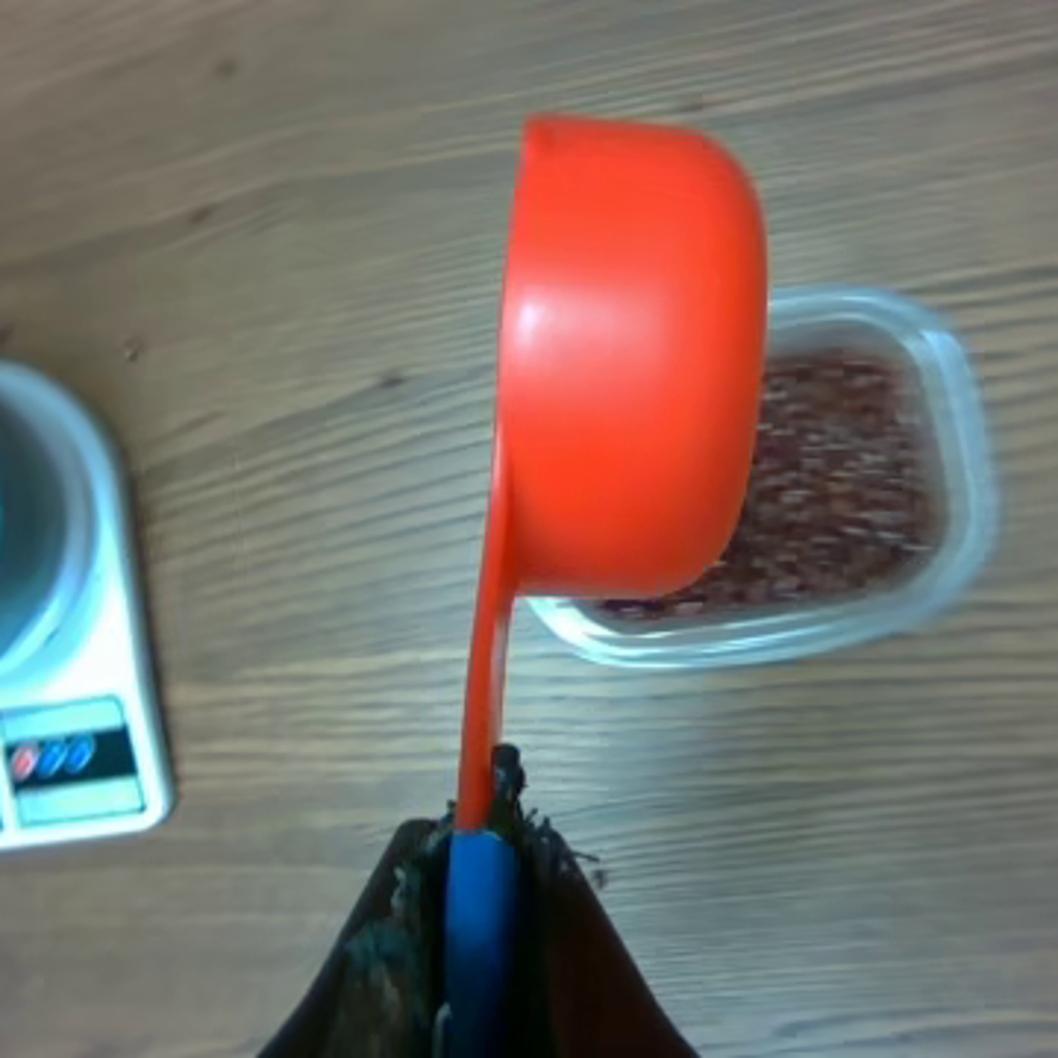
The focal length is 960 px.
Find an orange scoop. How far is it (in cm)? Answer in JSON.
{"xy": [636, 295], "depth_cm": 10.1}
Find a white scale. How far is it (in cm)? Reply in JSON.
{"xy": [22, 765], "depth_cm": 43.0}
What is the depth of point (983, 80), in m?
0.380
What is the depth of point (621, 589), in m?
0.114
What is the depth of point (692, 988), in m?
0.386
